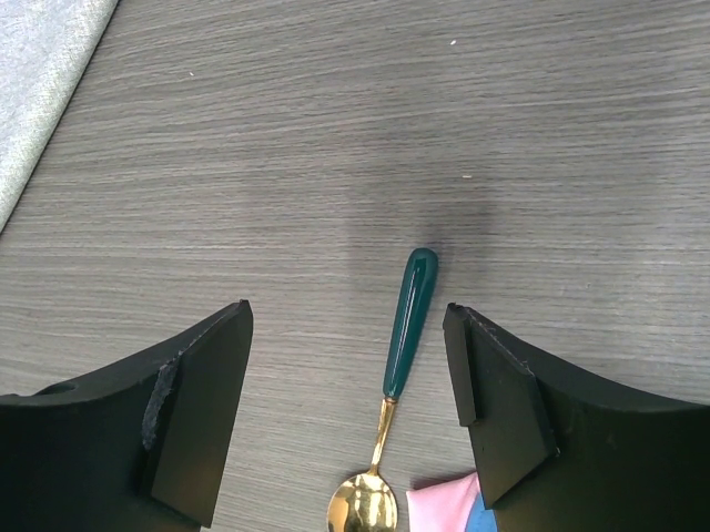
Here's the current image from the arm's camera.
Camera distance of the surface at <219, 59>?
25.2 cm
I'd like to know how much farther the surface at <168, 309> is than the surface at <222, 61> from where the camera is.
3.9 cm
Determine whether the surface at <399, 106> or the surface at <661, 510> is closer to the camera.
the surface at <661, 510>
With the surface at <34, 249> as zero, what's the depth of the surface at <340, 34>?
-10.0 cm
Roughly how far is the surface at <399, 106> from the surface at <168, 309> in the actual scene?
19.8 cm
